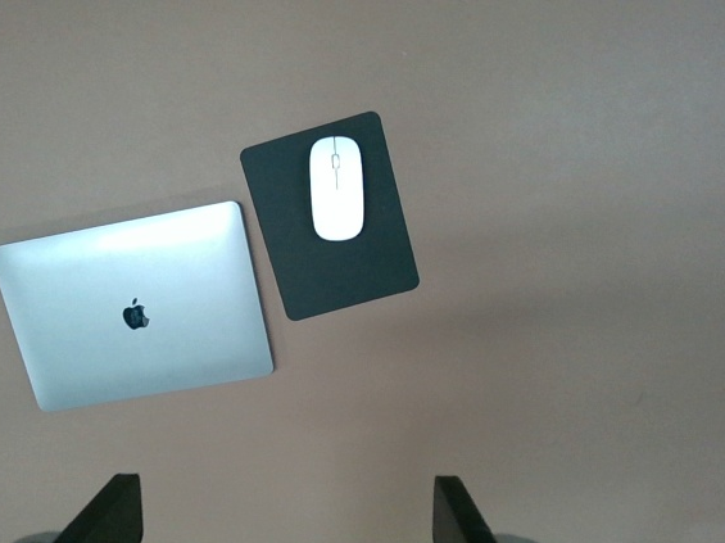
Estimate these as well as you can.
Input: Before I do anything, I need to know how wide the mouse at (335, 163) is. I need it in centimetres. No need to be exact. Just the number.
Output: 6
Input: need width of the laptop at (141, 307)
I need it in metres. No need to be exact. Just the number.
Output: 0.21
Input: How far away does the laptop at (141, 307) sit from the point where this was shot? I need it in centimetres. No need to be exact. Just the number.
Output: 60
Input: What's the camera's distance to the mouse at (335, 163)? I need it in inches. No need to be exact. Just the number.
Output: 21
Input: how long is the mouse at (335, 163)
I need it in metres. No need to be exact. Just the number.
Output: 0.11
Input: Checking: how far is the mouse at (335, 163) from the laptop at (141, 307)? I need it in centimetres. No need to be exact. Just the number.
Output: 28
